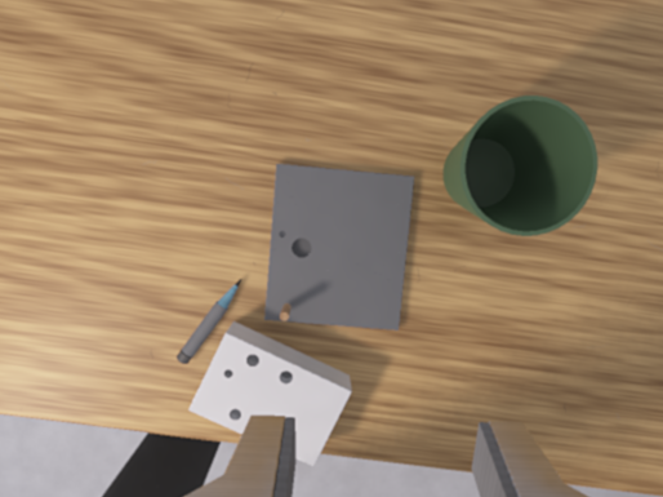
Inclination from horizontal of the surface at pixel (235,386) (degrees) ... 0
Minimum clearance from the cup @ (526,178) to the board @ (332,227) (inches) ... 0.9
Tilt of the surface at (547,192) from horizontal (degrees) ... 82
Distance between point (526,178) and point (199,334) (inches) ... 11.5
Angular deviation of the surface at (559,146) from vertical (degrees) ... 8
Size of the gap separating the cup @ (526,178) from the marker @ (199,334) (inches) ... 7.2
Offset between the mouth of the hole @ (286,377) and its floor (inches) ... 0.5
